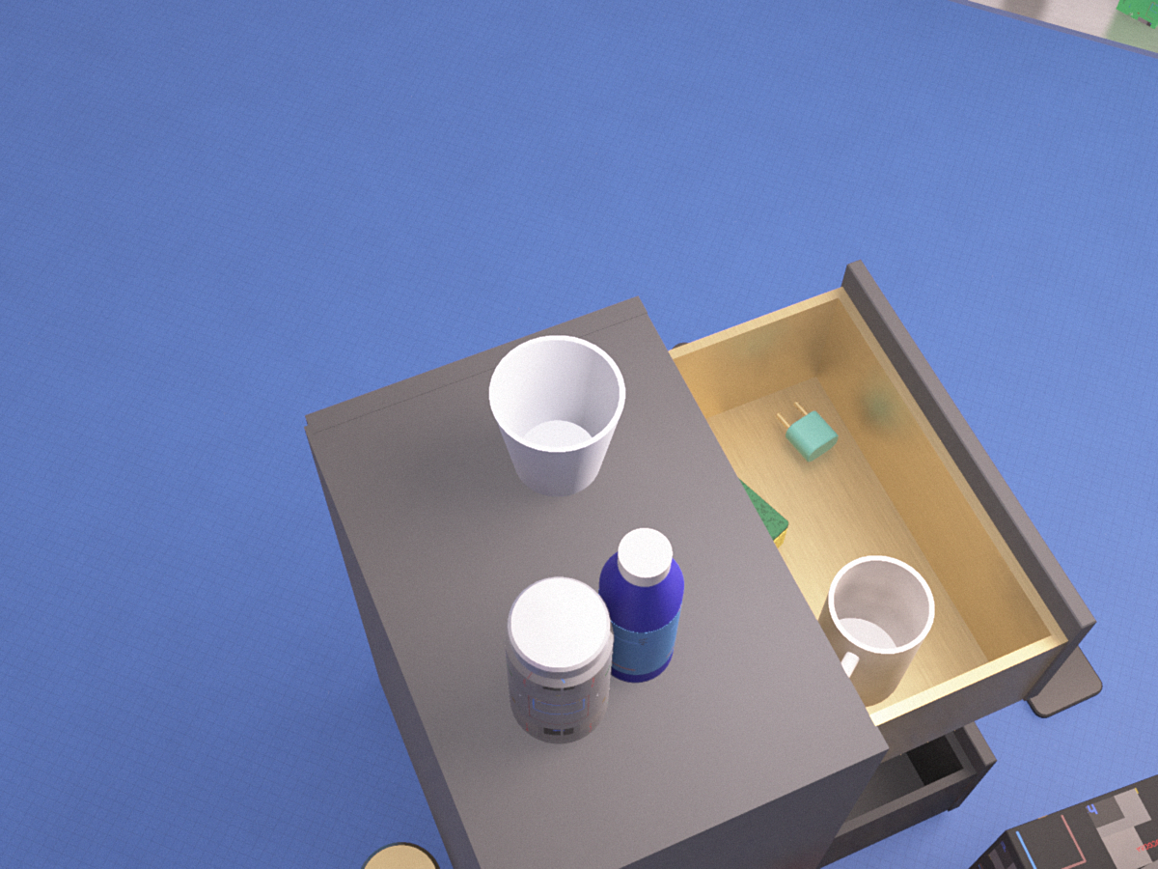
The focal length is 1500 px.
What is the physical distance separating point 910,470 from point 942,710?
7.70 inches

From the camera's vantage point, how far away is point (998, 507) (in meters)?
1.041

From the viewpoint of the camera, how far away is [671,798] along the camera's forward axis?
912mm

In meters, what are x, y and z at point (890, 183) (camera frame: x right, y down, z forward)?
(0.373, -0.300, 1.794)

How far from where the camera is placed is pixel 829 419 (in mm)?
1231

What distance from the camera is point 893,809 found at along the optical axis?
1285 mm

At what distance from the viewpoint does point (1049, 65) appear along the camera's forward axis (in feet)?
6.204

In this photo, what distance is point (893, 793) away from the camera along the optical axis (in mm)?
1409

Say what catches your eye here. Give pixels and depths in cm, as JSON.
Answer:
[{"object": "charger", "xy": [810, 434], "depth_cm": 120.0}, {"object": "cup", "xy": [557, 411], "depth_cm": 103.0}]

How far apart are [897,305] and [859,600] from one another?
0.674 meters

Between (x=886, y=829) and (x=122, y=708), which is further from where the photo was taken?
(x=122, y=708)

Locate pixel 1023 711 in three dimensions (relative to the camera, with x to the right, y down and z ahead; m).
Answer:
(0.436, 0.271, 1.470)

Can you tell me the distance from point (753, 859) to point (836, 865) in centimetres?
37.9

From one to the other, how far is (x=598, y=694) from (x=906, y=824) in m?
0.608

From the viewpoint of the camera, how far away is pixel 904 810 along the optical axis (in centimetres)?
130.6

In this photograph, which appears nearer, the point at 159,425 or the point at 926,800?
the point at 926,800

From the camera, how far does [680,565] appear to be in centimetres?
98.8

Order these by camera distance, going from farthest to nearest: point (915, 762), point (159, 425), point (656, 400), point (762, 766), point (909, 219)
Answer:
point (909, 219), point (159, 425), point (915, 762), point (656, 400), point (762, 766)
